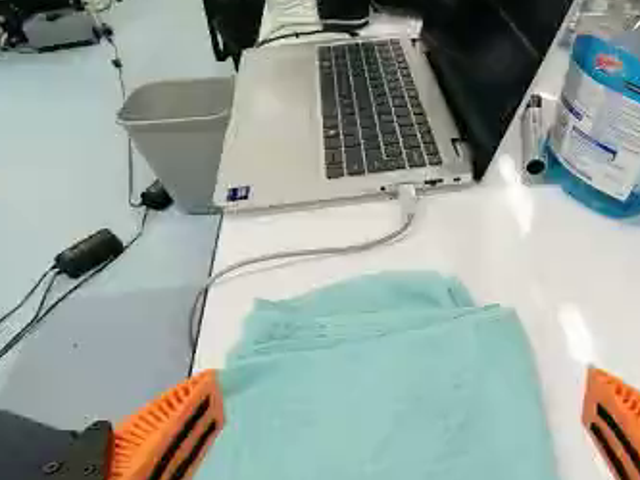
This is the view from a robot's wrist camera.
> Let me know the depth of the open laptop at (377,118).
about 46.4 cm
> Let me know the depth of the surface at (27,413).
about 124.1 cm
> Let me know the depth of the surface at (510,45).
about 36.2 cm
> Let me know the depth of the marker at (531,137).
about 40.7 cm
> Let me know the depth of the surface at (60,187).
about 196.8 cm
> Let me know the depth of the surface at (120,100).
about 244.9 cm
